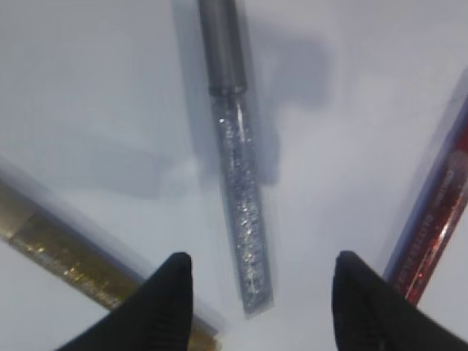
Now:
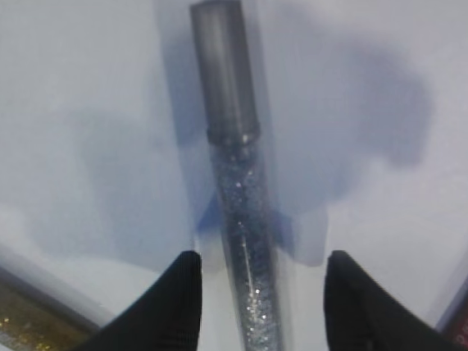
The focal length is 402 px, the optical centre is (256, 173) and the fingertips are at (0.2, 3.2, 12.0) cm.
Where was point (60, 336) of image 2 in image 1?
[90, 262]
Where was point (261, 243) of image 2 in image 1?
[250, 174]
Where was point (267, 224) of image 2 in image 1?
[254, 158]
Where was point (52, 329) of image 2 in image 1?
[83, 256]
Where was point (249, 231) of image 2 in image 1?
[241, 164]
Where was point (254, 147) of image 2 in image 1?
[243, 97]
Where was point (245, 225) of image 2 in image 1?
[237, 160]
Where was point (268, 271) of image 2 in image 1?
[256, 200]
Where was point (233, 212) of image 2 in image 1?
[227, 149]
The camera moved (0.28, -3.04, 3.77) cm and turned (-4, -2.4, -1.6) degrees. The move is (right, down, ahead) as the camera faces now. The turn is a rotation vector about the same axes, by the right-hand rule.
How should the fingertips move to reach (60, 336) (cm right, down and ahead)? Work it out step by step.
Same point in image 1: (90, 262)
Lens distortion: small
Corrected for the turn = (90, 262) rotated by (4, 2.4, 1.6) degrees = (109, 227)
Shift in y = 227 - 336 = -109 px
Pixels from centre = 227 - 173 = 54 px
Depth = (focal length * move down - pixels from centre * move ahead) / shift = (402 * (-3.04) - 54 * 3.77) / (-109) = (-1222.08 - 203.58) / (-109) = -1425.66 / (-109) = 13.1 cm
Right of the camera = (x - centre x) * depth / focal length = (60 - 256) * 13.1 / 402 = -6.4 cm
Down from the camera = (y - centre y) * depth / focal length = (336 - 173) * 13.1 / 402 = 5.3 cm
Offset = (right, down, depth) - fingertips = (-6.4, 5.3, 13.1) - (0.2, 3.2, 12.0) = (-6.6, 2.1, 1.1) cm
Between the fingers? no
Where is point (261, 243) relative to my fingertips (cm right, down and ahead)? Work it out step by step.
Same point in image 1: (250, 174)
Lens distortion: small
Corrected for the turn = (250, 174) rotated by (4, 2.4, 1.6) degrees = (267, 146)
Shift in y = 146 - 243 = -97 px
Pixels from centre = 146 - 173 = -27 px
Depth = (focal length * move down - pixels from centre * move ahead) / shift = (402 * (-3.04) - (-27) * 3.77) / (-97) = (-1222.08 - (-101.79)) / (-97) = -1120.29 / (-97) = 11.5 cm
Right of the camera = (x - centre x) * depth / focal length = (261 - 256) * 11.5 / 402 = 0.1 cm
Down from the camera = (y - centre y) * depth / focal length = (243 - 173) * 11.5 / 402 = 2.0 cm
Offset = (right, down, depth) - fingertips = (0.1, 2.0, 11.5) - (0.2, 3.2, 12.0) = (-0.1, -1.2, -0.5) cm
Between the fingers? maybe
